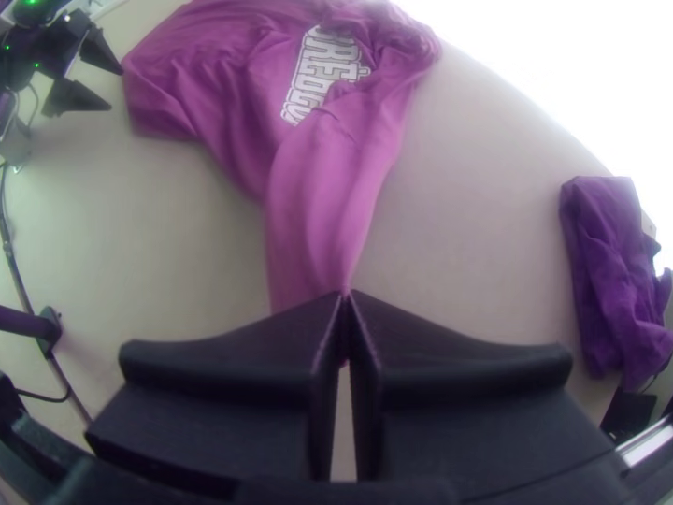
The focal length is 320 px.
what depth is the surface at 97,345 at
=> roughly 10.8 inches
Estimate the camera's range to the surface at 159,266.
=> roughly 12.1 inches
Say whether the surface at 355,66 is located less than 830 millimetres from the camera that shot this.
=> yes
